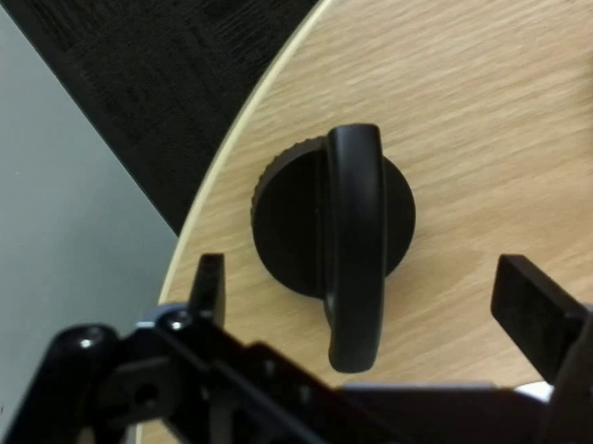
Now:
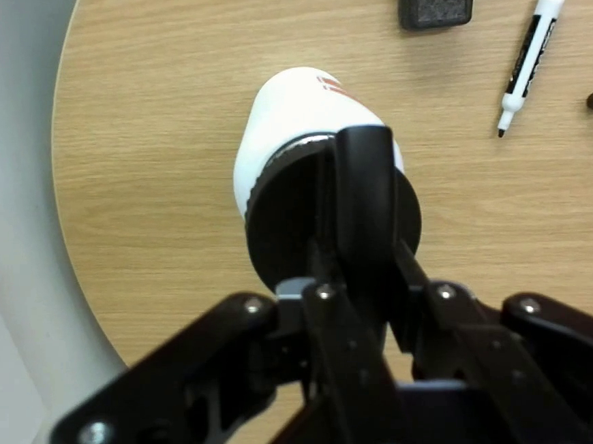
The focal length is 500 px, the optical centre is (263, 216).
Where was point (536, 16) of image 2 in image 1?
out of view
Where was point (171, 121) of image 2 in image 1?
out of view
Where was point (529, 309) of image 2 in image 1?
on the gripper
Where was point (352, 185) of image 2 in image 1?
moved
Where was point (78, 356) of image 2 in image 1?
out of view
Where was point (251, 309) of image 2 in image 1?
on the gripper
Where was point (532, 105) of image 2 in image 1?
out of view
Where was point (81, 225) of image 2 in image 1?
out of view
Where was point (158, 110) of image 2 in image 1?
out of view
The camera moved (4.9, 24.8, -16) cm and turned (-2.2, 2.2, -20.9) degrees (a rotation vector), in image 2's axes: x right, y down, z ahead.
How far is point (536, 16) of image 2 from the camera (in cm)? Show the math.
In image 1: out of view, so can't triangulate
Depth ≈ 40.4 cm
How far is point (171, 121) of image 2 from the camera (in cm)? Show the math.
In image 1: out of view, so can't triangulate
Depth ≈ 44.9 cm
